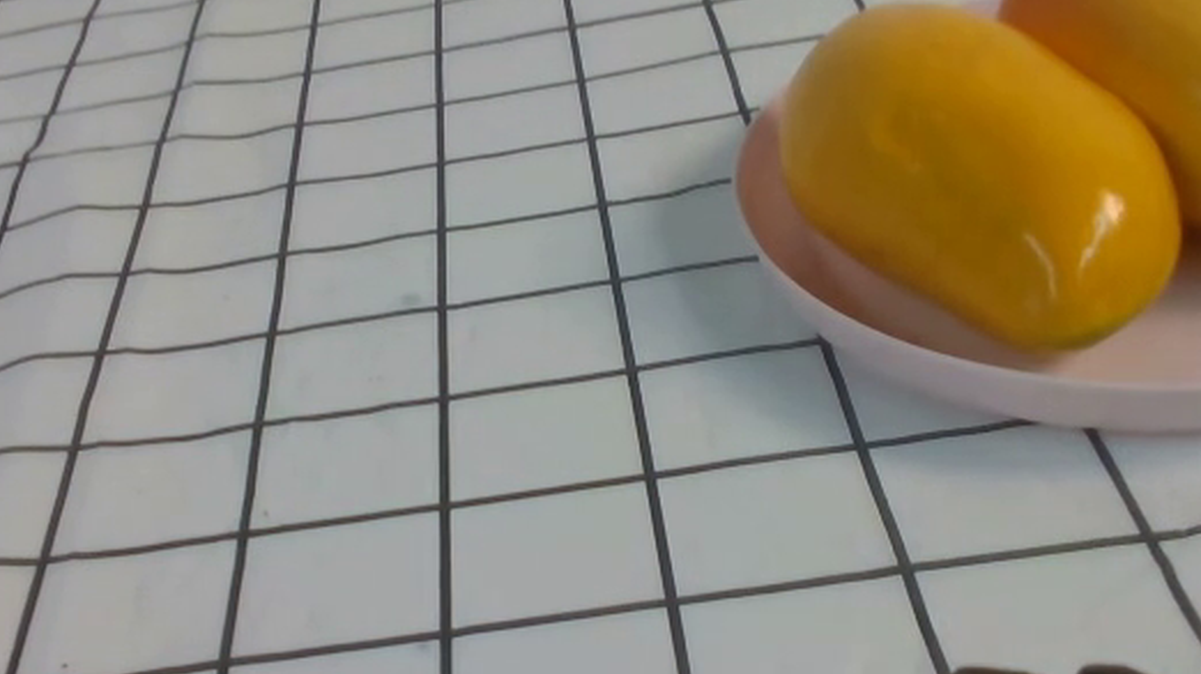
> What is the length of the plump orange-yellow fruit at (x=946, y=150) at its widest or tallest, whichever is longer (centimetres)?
10.0 centimetres.
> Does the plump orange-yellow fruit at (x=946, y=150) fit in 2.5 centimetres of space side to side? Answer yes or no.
No.
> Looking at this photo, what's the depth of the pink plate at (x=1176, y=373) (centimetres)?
31.0 centimetres.
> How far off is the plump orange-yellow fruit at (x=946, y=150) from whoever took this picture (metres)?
0.302 metres.
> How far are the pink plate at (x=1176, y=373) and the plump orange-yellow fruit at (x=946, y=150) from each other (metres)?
0.072 metres.
